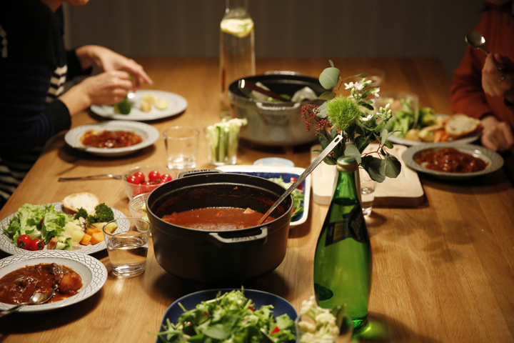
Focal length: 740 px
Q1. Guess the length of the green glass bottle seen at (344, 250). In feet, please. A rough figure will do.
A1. 1

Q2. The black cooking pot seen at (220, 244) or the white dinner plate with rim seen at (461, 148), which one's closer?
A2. black cooking pot

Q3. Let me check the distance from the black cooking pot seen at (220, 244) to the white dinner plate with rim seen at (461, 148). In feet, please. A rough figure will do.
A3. 3

